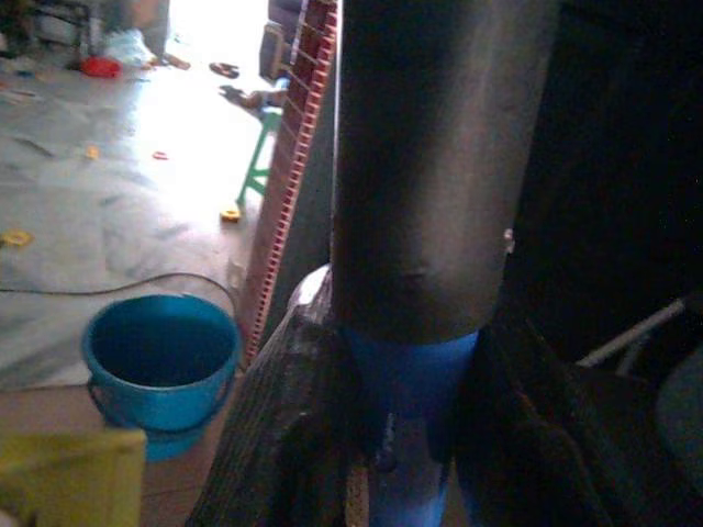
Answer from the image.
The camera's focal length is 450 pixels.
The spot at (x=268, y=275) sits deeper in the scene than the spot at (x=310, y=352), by 37.3 inches.
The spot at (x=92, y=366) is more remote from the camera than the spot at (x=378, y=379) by 26.8 inches.
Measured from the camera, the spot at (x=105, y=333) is 33.1 inches away.
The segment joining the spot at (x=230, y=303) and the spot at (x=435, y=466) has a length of 51.7 inches.
